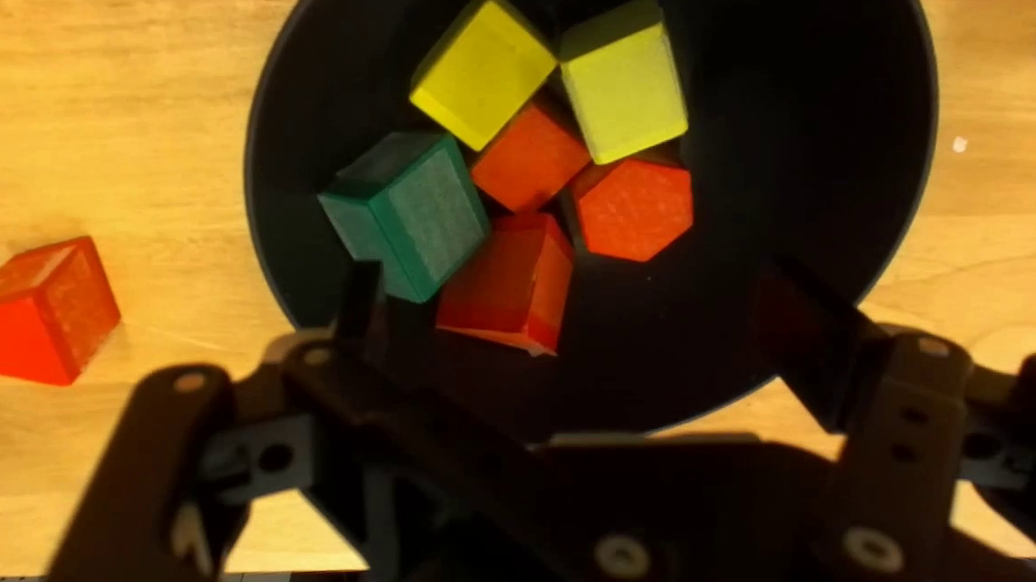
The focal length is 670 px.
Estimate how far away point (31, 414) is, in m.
0.286
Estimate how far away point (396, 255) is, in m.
0.193
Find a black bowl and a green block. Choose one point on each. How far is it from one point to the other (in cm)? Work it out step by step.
Black bowl: at (810, 129), depth: about 19.2 cm
Green block: at (425, 214), depth: about 19.8 cm
Difference across the image: about 11.4 cm
Depth difference = 19.8 - 19.2 = 0.6 cm
Straight-line distance = sqrt(difference across the image^2 + depth difference^2) = sqrt(11.4^2 + 0.6^2) = 11.4 cm
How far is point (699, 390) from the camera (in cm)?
20.9
